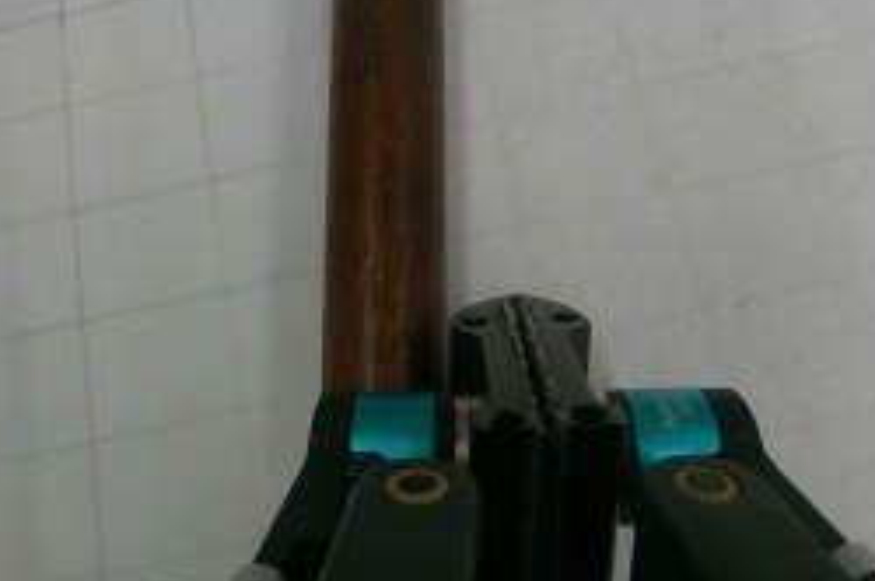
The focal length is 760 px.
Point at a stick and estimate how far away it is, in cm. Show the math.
Position in the image: (386, 145)
Edge pixels: (330, 154), (442, 154)
Size in the image = 442 - 330 = 112 px
Real size ~ 1.7 cm
Depth = focal length * real size / size in the image = 760 * 1.7 / 112 = 11.5 cm
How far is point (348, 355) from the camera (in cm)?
9.3
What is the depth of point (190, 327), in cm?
12.0
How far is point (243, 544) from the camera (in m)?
0.111
